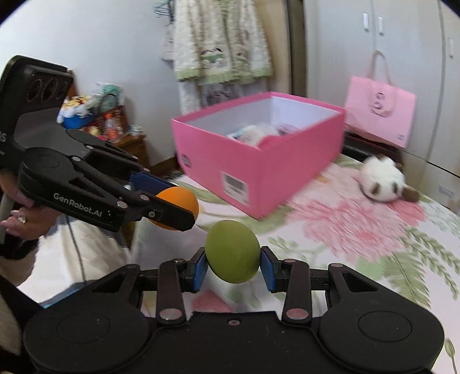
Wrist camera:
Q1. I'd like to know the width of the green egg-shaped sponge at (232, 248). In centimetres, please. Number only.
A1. 3.4

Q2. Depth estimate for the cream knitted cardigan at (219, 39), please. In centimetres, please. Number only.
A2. 82.9

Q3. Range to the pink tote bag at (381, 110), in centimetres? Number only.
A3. 67.5

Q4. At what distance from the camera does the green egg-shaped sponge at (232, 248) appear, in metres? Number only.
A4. 0.124

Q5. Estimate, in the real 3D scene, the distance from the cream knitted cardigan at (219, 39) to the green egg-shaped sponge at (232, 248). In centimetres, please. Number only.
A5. 109.7

